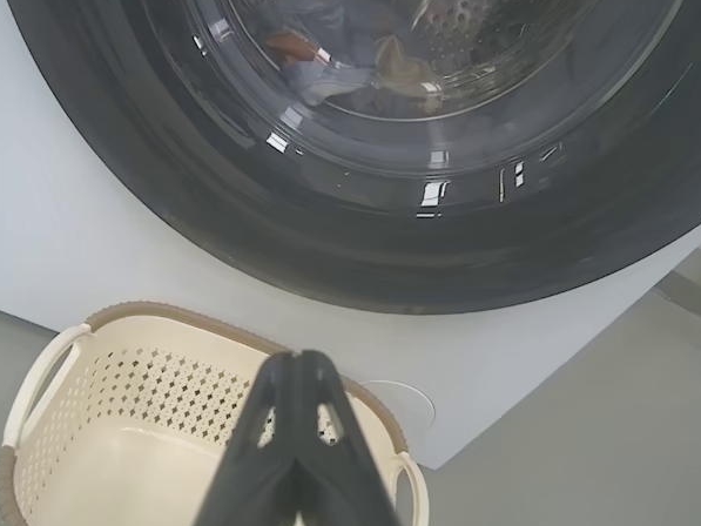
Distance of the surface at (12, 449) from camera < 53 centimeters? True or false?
True.
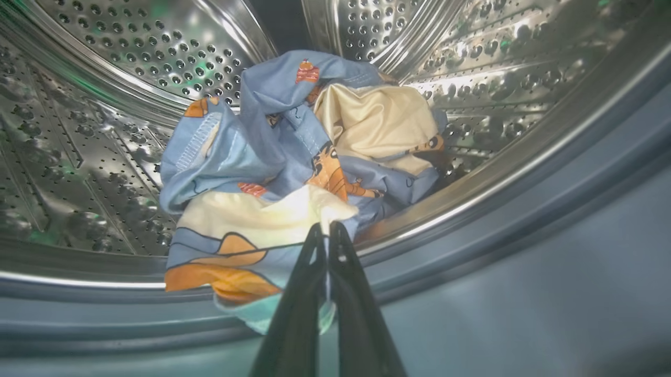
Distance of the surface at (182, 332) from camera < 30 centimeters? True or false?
True.
